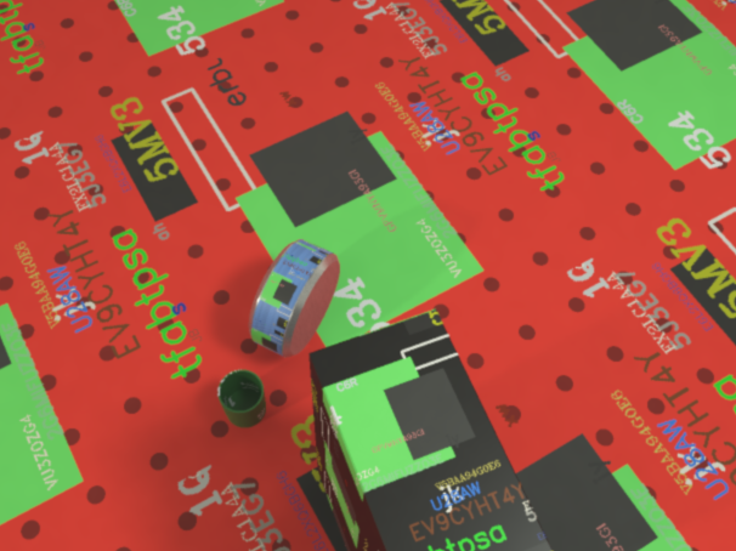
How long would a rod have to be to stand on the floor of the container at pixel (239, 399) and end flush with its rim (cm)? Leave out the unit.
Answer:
3.3
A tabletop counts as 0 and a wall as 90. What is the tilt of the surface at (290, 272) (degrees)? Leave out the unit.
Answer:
2
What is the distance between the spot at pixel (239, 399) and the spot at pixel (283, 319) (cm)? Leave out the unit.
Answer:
8.3
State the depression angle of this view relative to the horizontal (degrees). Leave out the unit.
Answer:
62
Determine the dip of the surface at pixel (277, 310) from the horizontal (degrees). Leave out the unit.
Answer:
40
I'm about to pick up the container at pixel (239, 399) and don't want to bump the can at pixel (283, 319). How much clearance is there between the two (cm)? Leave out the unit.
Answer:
2.2
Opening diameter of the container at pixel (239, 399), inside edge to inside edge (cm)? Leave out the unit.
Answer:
3.0
